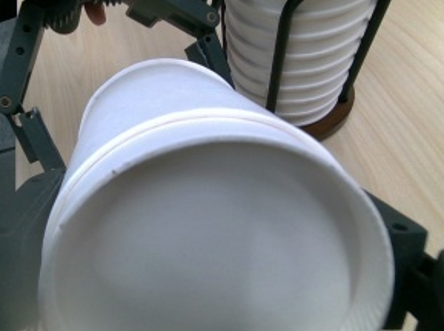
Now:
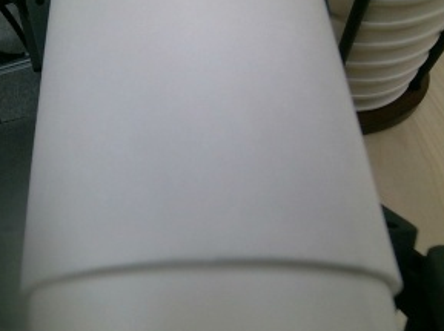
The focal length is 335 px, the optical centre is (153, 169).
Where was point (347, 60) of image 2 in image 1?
[280, 85]
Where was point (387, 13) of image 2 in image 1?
[305, 46]
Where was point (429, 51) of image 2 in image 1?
[348, 70]
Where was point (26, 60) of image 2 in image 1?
out of view
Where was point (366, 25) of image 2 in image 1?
[290, 56]
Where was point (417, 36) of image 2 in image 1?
[334, 61]
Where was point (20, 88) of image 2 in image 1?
out of view
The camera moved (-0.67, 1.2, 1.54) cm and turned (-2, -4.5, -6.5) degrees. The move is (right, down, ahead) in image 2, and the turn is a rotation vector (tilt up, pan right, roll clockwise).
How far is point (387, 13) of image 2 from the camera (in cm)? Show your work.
In image 1: (305, 46)
Lens distortion: small
Corrected for the turn = (305, 46) rotated by (2, 4.5, 6.5) degrees = (355, 48)
Disparity in y = 48 - 13 = 35 px
Pixels from centre = 48 - 169 = -121 px
Depth = (focal length × move down - pixels from centre × move ahead) / disparity = (335 × 1.2 - (-121) × 1.54) / 35 = (402 - (-186.34)) / 35 = 588.34 / 35 = 16.8 cm
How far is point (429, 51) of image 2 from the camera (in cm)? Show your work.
In image 1: (348, 70)
Lens distortion: small
Corrected for the turn = (348, 70) rotated by (2, 4.5, 6.5) degrees = (399, 77)
Disparity in x = 399 - 429 = -30 px
Pixels from centre = 399 - 153 = 246 px
Depth = (focal length × move right - pixels from centre × move ahead) / disparity = (335 × (-0.67) - 246 × 1.54) / (-30) = (-224.45 - 378.84) / (-30) = -603.29 / (-30) = 20.1 cm
